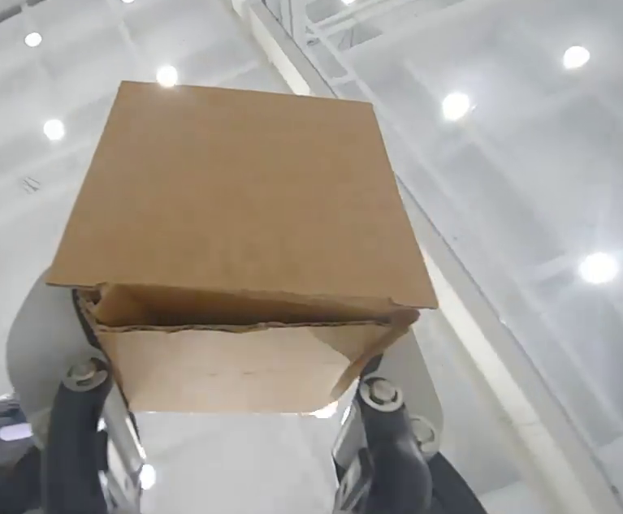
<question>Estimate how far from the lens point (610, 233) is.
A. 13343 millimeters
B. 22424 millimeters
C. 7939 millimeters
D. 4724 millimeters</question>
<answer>D</answer>
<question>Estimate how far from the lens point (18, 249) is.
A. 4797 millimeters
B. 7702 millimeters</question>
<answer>A</answer>
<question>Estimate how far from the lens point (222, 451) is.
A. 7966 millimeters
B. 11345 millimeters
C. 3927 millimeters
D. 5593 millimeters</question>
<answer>C</answer>
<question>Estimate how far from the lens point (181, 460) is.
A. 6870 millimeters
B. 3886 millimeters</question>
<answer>B</answer>
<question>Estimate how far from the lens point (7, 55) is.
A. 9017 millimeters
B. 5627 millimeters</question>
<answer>B</answer>
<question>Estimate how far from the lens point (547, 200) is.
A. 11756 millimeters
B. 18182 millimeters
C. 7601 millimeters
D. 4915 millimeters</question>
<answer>D</answer>
